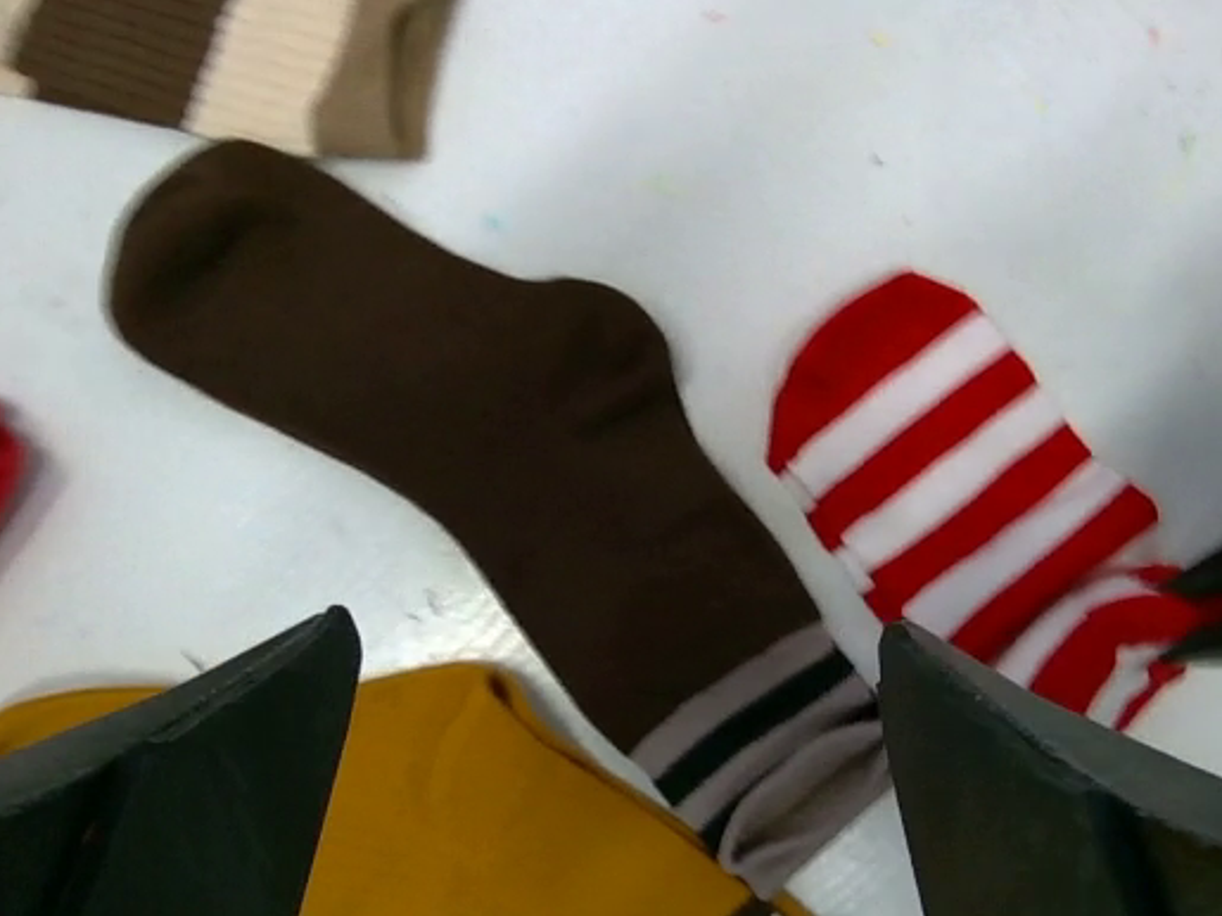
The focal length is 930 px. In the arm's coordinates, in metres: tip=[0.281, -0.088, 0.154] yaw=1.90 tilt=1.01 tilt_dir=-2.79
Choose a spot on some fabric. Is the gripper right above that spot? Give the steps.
Fabric: pixel (525, 888)
Going straight down, the gripper lands at: (656, 641)
Gap right in the image ≈ -0.039 m
Gap up in the image ≈ -0.074 m
Image right, in the arm's axes = (cos(yaw), sin(yaw)) = (cos(1.90), sin(1.90)) = (-0.323, 0.946)
Image up, in the arm's axes = (-sin(yaw), cos(yaw)) = (-0.946, -0.323)
Move = gap right × image right + gap up × image up = -0.039 × (-0.323, 0.946) + (-0.074) × (-0.946, -0.323) = (0.083, -0.013) m
Target = tip + move = (0.281, -0.088) + (0.083, -0.013) = (0.364, -0.101) m
Length of the move = √(0.083² + (-0.013)²) = 0.084 m
Lined up (within 0.02 m)? 0.084 ≥ 0.02, so no
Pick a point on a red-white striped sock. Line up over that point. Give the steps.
Red-white striped sock: pixel (943, 475)
Going straight down, the gripper lands at: (656, 641)
Gap right in the image ≈ 0.090 m
Gap up in the image ≈ 0.054 m
Image right, in the arm's axes = (cos(yaw), sin(yaw)) = (cos(1.90), sin(1.90)) = (-0.323, 0.946)
Image up, in the arm's axes = (-sin(yaw), cos(yaw)) = (-0.946, -0.323)
Move = gap right × image right + gap up × image up = 0.090 × (-0.323, 0.946) + 0.054 × (-0.946, -0.323) = (-0.080, 0.068) m
Target = tip + move = (0.281, -0.088) + (-0.080, 0.068) = (0.201, -0.020) m
Length of the move = √((-0.080)² + 0.068²) = 0.105 m
Already lined up (within 0.02 m)? 0.105 ≥ 0.02, so no
